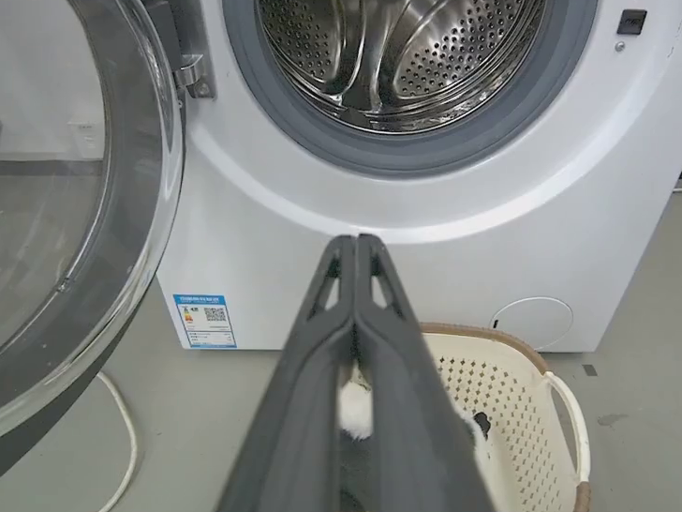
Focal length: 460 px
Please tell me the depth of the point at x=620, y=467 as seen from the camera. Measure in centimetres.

56.7 centimetres.

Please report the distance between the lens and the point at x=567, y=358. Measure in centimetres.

The camera is 69.5 centimetres from the point at x=567, y=358.

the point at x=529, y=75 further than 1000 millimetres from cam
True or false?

False.

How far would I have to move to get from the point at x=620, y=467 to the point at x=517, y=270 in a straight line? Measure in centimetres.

Close to 28.1 centimetres.

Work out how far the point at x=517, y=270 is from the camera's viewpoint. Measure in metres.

It's 0.560 metres away.

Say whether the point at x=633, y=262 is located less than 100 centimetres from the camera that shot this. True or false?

True.

